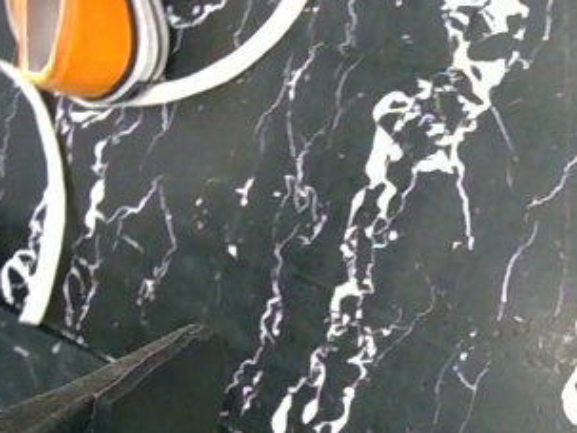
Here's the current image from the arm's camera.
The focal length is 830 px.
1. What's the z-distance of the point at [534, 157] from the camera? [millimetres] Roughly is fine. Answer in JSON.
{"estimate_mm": 397}
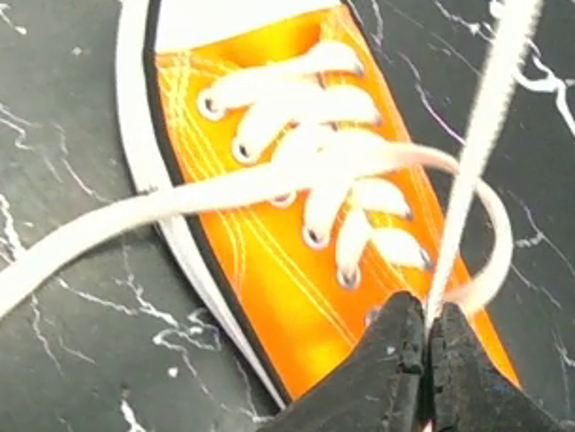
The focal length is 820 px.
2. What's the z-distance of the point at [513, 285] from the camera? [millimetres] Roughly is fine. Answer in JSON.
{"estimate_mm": 313}
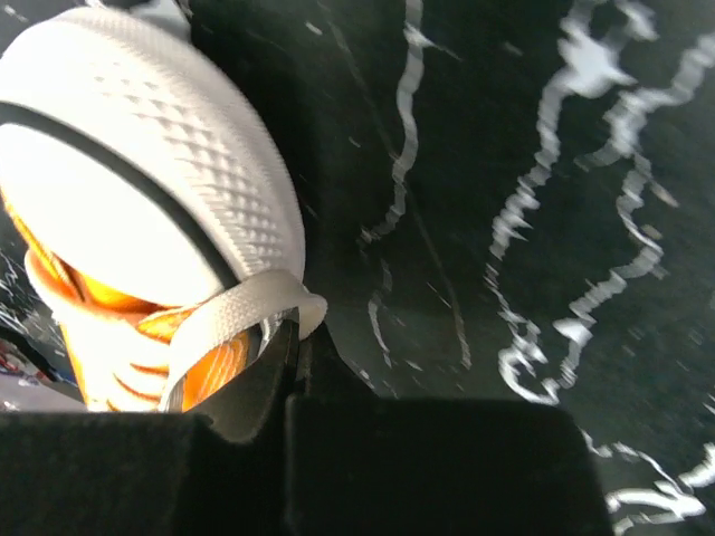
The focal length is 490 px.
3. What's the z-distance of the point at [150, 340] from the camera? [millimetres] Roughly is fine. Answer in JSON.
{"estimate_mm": 117}
